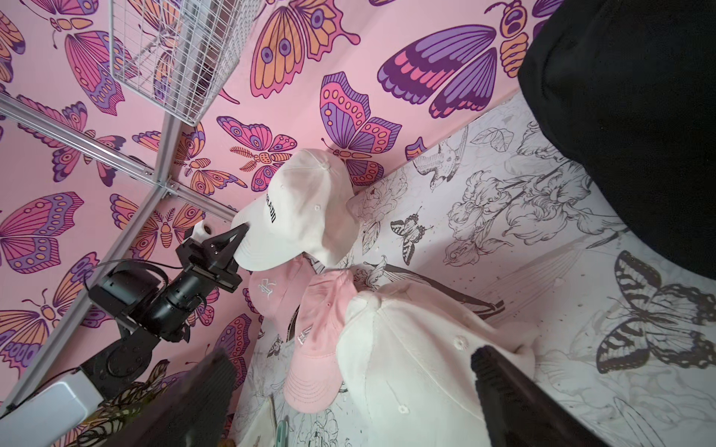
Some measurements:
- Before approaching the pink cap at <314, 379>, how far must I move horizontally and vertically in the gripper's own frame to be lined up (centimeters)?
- left: 6 centimetres; down: 29 centimetres
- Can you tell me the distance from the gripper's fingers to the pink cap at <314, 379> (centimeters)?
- 35 centimetres
